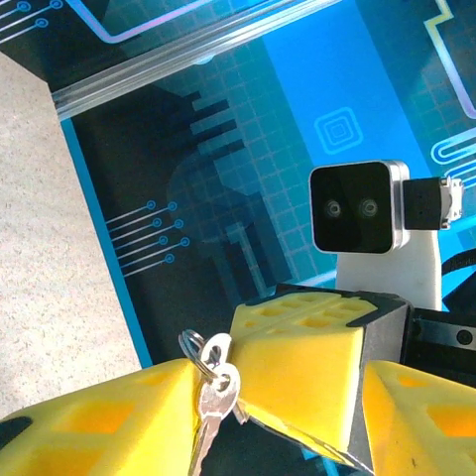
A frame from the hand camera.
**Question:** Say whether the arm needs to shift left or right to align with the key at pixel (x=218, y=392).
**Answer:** Left.

